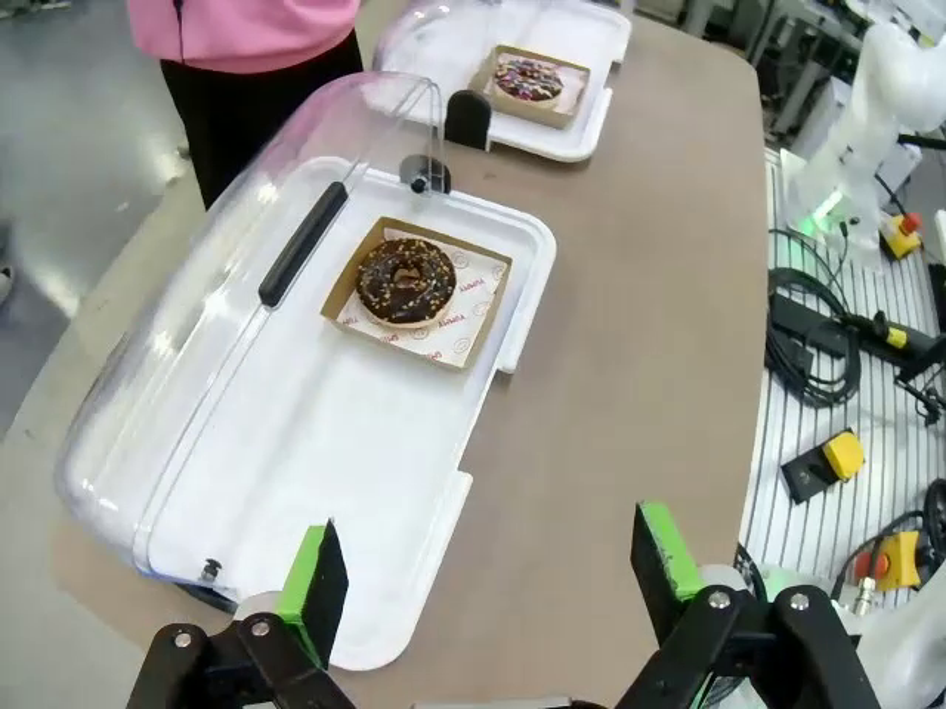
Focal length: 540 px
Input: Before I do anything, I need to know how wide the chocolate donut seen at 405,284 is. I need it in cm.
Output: Roughly 9.2 centimetres
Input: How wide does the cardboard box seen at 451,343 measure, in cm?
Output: Roughly 15.0 centimetres
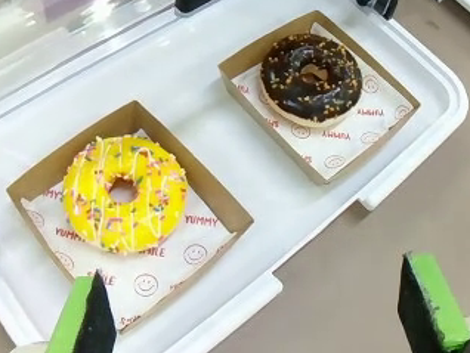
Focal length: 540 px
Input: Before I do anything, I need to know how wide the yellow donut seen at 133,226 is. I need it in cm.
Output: Roughly 9.3 centimetres
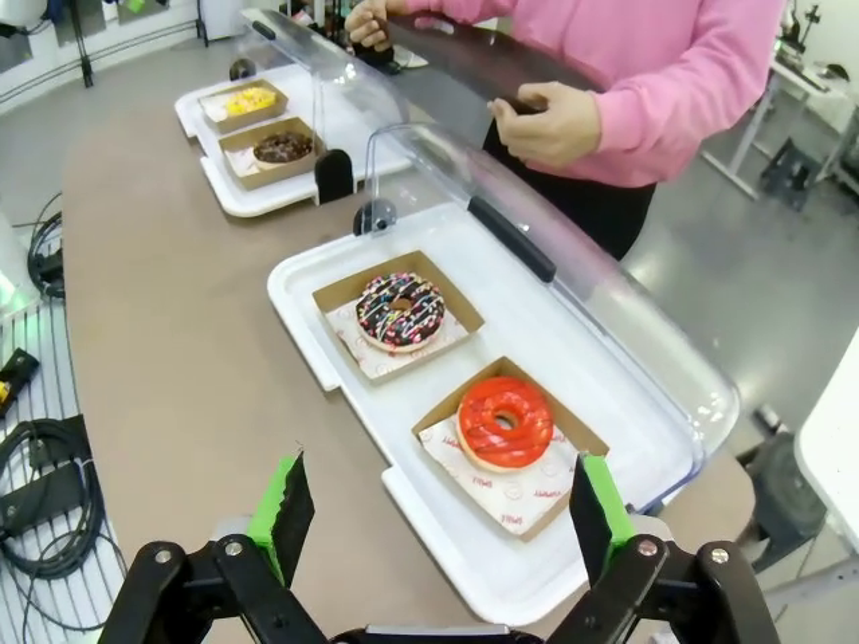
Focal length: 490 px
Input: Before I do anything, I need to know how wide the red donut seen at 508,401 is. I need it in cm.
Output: Roughly 8.9 centimetres
